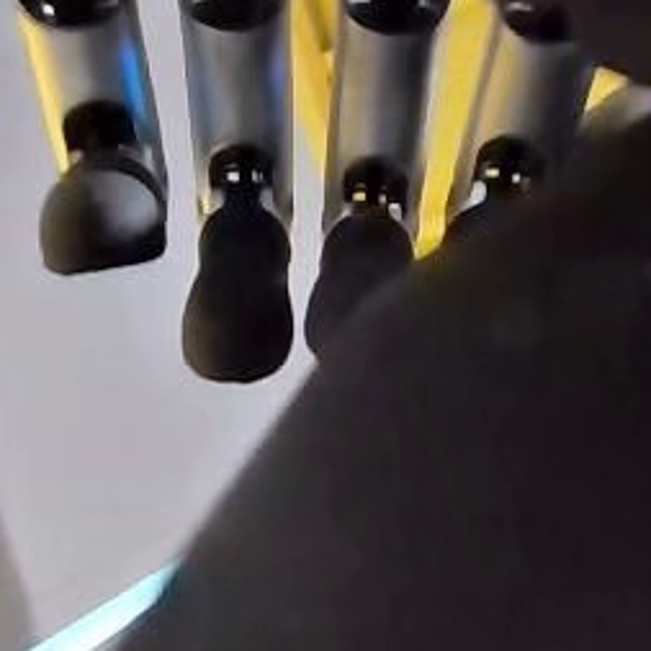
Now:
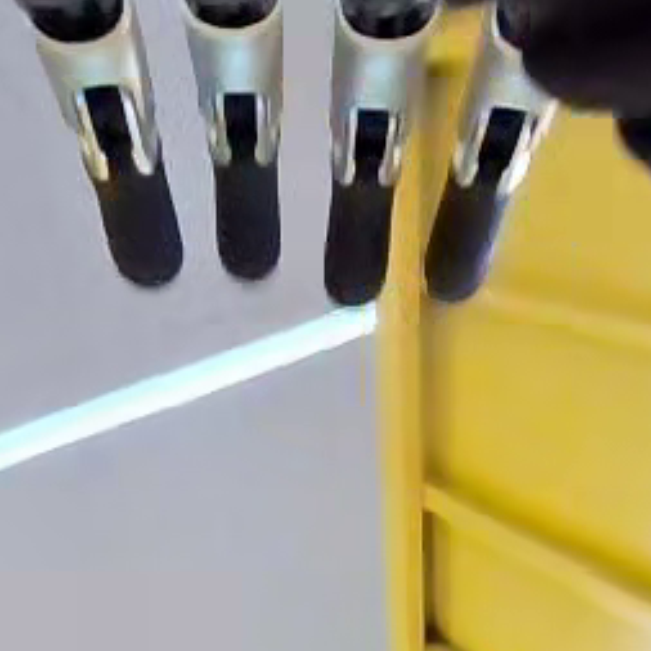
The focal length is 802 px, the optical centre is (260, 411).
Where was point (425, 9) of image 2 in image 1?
on the gripper
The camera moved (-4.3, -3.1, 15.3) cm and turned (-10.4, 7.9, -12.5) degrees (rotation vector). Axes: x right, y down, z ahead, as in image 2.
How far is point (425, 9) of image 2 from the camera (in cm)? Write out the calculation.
Same point in image 1: it moves with the camera, so can't triangulate
Estimated depth ≈ 9.2 cm
